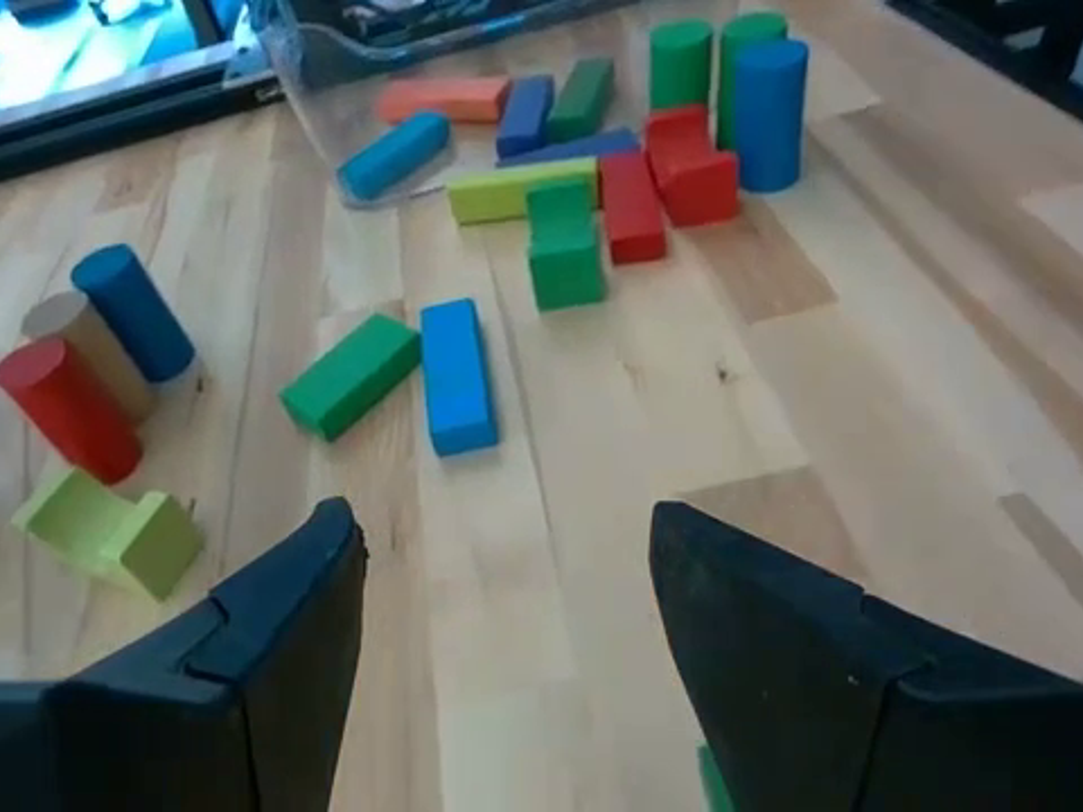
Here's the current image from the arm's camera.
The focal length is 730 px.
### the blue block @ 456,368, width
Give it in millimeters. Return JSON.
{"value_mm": 25}

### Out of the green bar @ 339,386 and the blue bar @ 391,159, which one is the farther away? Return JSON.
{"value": "blue bar"}

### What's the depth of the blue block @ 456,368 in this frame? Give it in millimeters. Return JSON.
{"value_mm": 293}

